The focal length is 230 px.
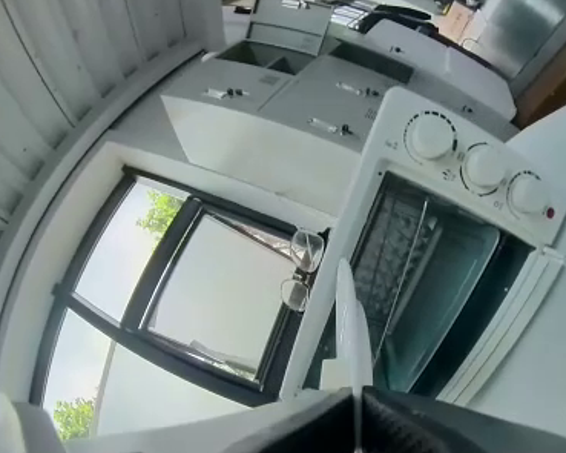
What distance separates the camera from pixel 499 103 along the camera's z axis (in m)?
0.93

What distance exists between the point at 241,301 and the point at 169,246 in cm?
53.9

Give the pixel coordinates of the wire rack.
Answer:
(401, 254)

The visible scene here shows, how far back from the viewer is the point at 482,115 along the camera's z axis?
0.92m

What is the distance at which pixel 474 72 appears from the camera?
1057 millimetres

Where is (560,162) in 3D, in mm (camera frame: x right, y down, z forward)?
(387, -128, 188)

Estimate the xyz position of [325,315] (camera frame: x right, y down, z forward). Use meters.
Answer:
(0.046, 0.102, 0.252)

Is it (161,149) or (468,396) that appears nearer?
(468,396)

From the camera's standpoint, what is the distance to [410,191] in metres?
0.23

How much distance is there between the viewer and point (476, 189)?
0.18 meters

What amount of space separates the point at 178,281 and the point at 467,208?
1.49 m

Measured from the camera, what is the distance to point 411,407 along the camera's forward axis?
0.06 m

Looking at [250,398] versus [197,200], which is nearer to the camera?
[250,398]

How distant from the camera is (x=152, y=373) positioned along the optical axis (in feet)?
3.56

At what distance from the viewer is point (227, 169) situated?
46.76 inches

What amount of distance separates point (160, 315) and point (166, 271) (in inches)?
10.07

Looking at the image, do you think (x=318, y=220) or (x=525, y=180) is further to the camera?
(x=318, y=220)

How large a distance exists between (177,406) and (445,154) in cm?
146.8
